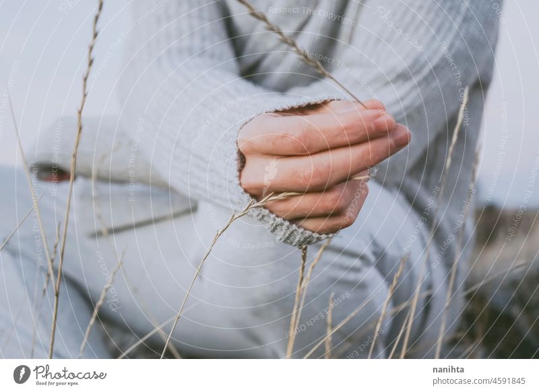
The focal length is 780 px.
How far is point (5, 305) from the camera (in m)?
0.487
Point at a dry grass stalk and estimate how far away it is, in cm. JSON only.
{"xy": [436, 214], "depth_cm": 53.9}
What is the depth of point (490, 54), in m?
0.534
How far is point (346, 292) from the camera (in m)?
0.497
